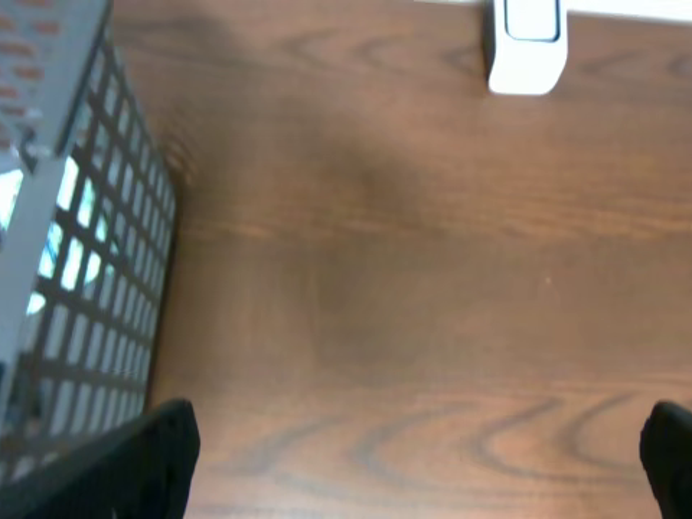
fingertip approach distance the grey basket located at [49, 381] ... 11.0 centimeters
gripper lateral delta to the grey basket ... left by 18.3 centimeters
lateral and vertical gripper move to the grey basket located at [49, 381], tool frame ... left by 18.3 centimeters / down by 8.4 centimeters
